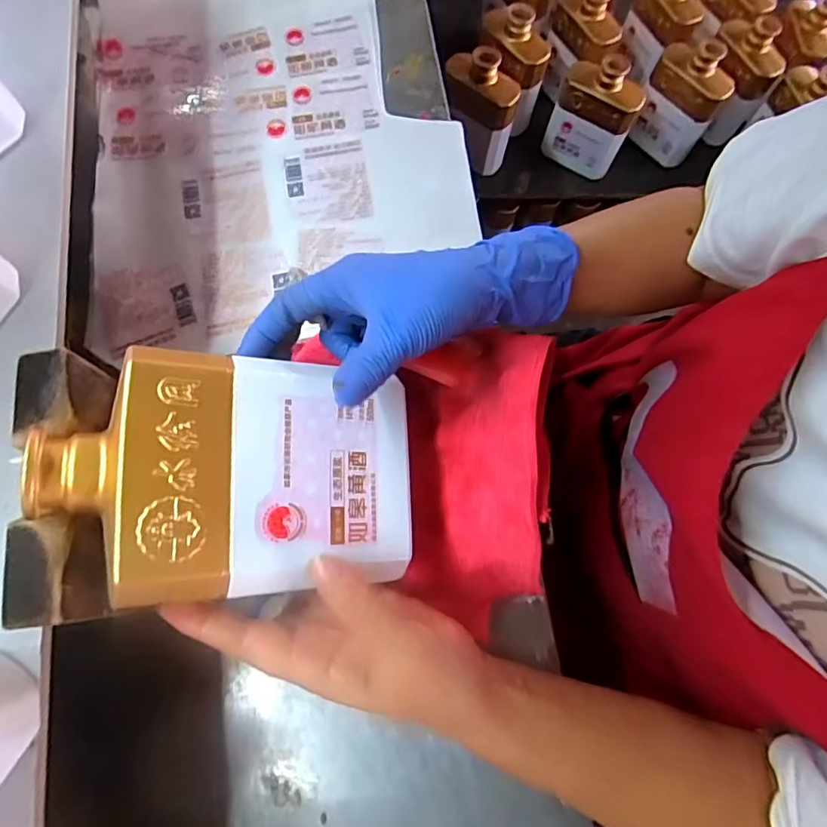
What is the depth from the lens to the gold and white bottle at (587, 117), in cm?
78.9
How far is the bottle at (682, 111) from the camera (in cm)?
80.5
